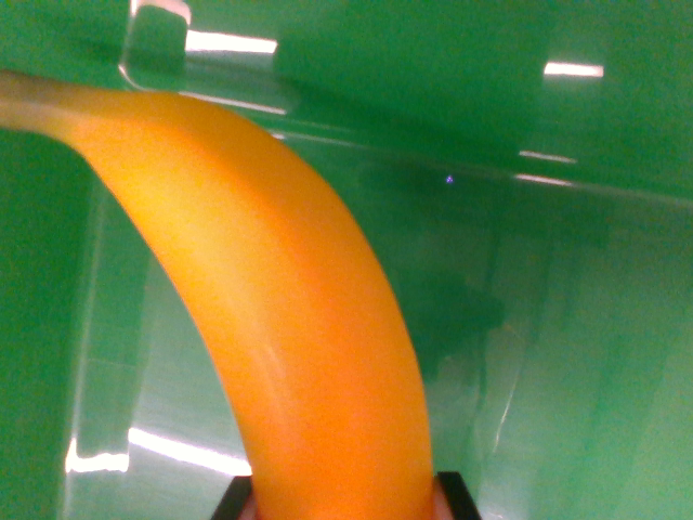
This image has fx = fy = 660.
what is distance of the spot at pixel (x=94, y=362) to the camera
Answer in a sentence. Seen from the camera, the spot at pixel (x=94, y=362) lies at a depth of 0.21 metres.
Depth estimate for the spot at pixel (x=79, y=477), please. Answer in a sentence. The spot at pixel (x=79, y=477) lies at roughly 0.21 metres from the camera.
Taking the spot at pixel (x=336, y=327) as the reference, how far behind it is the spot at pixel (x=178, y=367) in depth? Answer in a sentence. The range offset of the spot at pixel (x=178, y=367) beyond the spot at pixel (x=336, y=327) is 0.09 metres.
